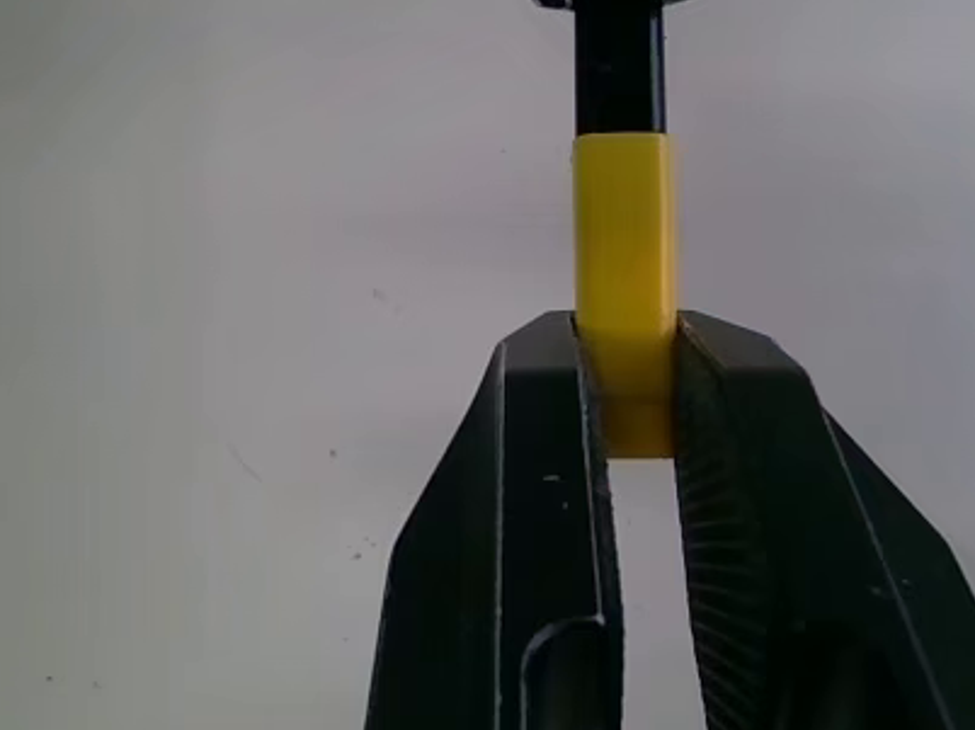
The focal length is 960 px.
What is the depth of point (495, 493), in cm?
6.8
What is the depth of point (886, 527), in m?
0.066
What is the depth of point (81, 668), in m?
0.157
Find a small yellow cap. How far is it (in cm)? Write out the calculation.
Pixel: (622, 226)
Edge pixels: (625, 134), (625, 454)
Size in the image = 454 - 134 = 320 px
Actual size ~ 3.1 cm
Distance = focal length * actual size / size in the image = 960 * 3.1 / 320 = 9.3 cm
